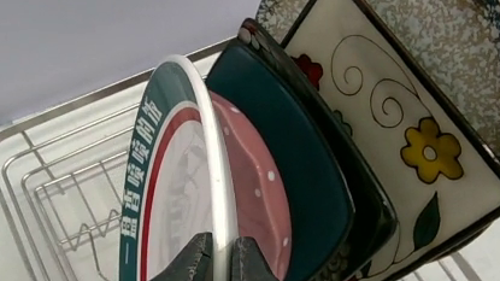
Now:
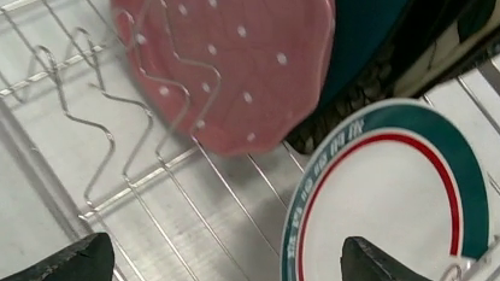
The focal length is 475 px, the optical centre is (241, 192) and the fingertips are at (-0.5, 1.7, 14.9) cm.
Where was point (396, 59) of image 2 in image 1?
[351, 258]
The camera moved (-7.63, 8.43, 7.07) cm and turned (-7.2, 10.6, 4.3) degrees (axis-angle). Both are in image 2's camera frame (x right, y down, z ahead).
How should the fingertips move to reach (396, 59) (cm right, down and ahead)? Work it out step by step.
In image 1: (351, 258)
Lens distortion: small
With the camera's turn undone = (351, 258) rotated by (7.2, -10.6, -4.3) degrees = (263, 192)
Shift in x = 263 − 396 = -133 px
Pixels from centre = 263 − 241 = 22 px
Depth = (focal length × move right − pixels from centre × move ahead) ÷ shift = (475 × (-7.63) − 22 × 7.07) ÷ (-133) = (-3624.25 − 155.54) ÷ (-133) = -3779.79 ÷ (-133) = 28.4 cm
Right of the camera = (x − centre x) × depth ÷ focal length = (396 − 241) × 28.4 ÷ 475 = 9.3 cm
Down from the camera = (y − centre y) × depth ÷ focal length = (59 − 192) × 28.4 ÷ 475 = -8.0 cm
Offset = (right, down, depth) − fingertips = (9.3, -8.0, 28.4) − (-0.5, 1.7, 14.9) = (9.8, -9.7, 13.5) cm
Between the fingers? no
